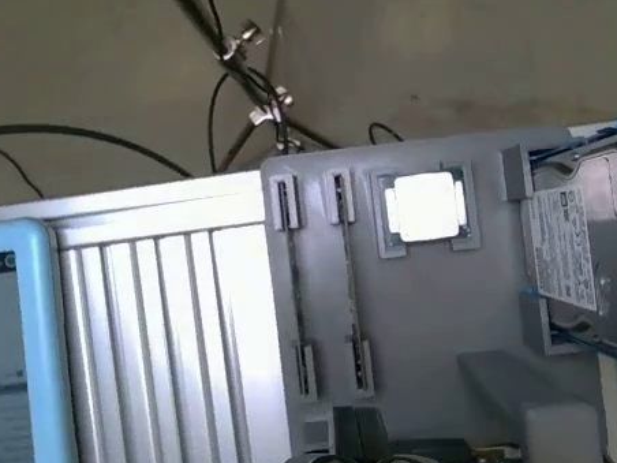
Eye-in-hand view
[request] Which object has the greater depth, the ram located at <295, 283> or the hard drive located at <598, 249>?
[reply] ram
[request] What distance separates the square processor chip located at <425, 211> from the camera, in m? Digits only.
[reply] 0.344
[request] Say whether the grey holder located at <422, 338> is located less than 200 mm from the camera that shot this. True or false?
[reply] false
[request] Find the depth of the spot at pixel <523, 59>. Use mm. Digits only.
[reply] 1194
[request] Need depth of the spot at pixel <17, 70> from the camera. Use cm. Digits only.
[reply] 127.5
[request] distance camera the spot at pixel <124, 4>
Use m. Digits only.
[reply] 1.258
